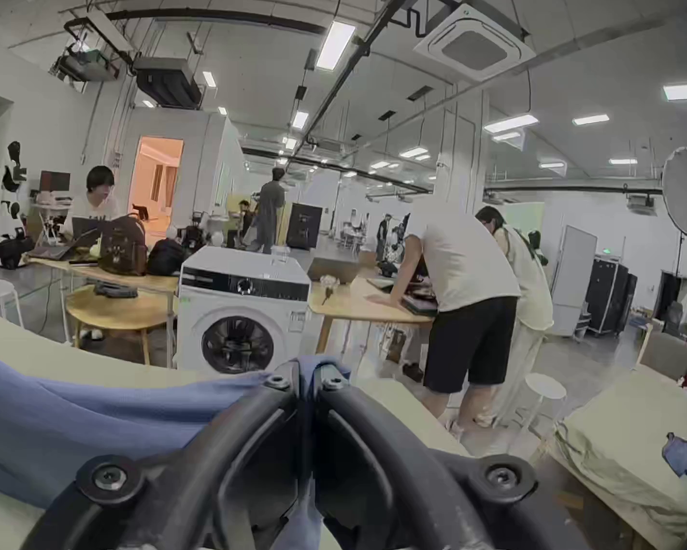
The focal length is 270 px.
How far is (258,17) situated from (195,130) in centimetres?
330.2

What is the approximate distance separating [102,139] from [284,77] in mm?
5011

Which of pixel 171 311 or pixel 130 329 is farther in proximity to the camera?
pixel 171 311

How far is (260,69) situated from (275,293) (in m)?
7.329

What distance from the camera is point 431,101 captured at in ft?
21.164

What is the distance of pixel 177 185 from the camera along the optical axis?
4895 mm

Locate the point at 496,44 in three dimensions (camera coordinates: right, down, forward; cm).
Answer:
(168.9, -224.7, 186.5)

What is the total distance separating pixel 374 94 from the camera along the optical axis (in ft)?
22.483

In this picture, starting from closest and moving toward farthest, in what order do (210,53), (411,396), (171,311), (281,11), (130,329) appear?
(411,396) → (130,329) → (171,311) → (281,11) → (210,53)

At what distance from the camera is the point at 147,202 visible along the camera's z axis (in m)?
4.938

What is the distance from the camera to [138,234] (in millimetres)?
1028

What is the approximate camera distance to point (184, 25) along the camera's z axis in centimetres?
347.9

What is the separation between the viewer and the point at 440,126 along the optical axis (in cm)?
625.3

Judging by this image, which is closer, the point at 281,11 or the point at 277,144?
the point at 281,11

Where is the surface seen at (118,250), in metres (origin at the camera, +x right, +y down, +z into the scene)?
(-1.016, -0.090, 0.961)

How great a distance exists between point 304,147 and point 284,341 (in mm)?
7639

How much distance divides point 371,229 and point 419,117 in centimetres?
344.5

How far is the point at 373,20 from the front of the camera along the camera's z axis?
2.814 meters

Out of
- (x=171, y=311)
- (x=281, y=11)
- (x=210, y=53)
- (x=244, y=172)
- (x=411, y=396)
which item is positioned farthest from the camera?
(x=244, y=172)

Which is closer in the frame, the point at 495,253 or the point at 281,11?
the point at 495,253

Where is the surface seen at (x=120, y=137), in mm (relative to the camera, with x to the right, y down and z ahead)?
(-4689, -2857, 3991)

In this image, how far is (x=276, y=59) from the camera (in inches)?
206.30

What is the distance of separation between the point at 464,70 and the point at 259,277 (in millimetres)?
3415
